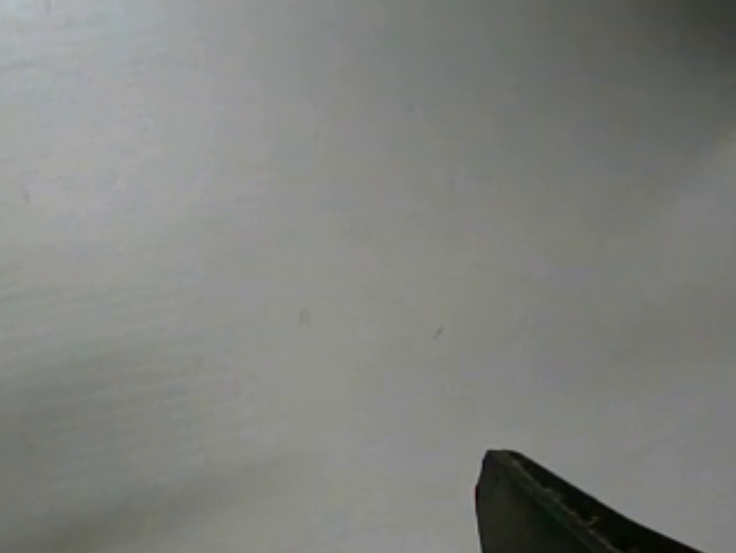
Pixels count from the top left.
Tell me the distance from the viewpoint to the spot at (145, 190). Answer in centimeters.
That's 25.8 cm.
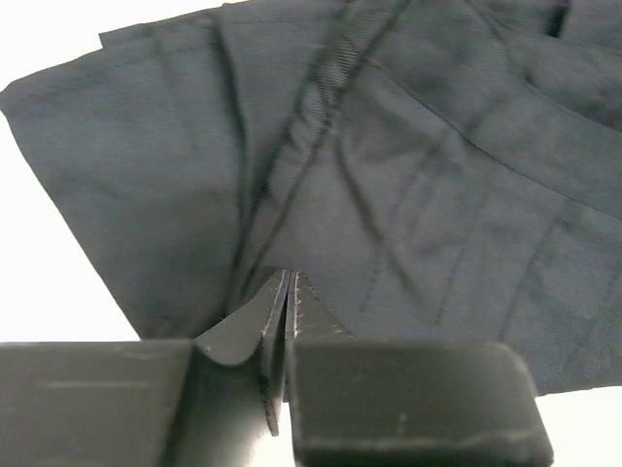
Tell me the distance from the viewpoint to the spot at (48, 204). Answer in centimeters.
That's 16.4 cm.
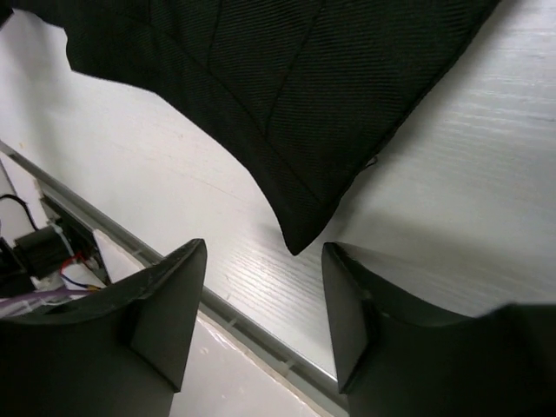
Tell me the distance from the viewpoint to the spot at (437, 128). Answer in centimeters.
That's 9.9 cm.
